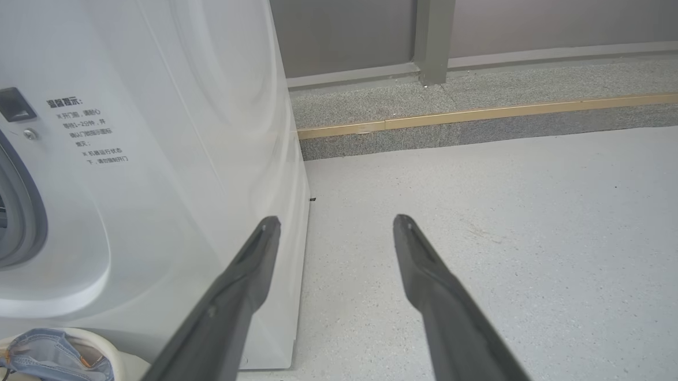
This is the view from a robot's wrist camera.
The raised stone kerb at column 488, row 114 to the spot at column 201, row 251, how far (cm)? 90.3 centimetres
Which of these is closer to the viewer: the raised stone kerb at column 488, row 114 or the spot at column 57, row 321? the spot at column 57, row 321
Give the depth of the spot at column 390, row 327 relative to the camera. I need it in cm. 52.0 centimetres
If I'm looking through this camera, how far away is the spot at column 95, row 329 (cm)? 35.3 centimetres
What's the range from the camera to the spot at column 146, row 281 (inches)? 11.2 inches
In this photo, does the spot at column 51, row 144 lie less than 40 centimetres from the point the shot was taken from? yes
